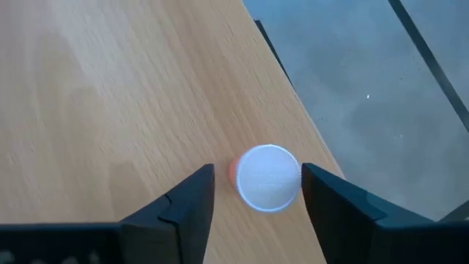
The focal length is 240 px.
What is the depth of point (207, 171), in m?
0.096
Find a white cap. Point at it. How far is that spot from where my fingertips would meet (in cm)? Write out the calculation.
Where the fingertips would meet: pixel (262, 172), depth ~ 10.9 cm
White cap: pixel (270, 178), depth ~ 9.4 cm
Forward = object depth - fingertip depth = 9.4 - 10.9 = -1.5 cm
Right of the fingertips ~ 0.2 cm
Down from the fingertips ~ 0.0 cm
Total distance = sqrt(forward**2 + right**2 + down**2) = sqrt((-1.5)**2 + 0.2**2 + 0.0**2) = 1.5 cm
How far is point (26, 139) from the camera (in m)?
0.139
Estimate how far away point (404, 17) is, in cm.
135.8
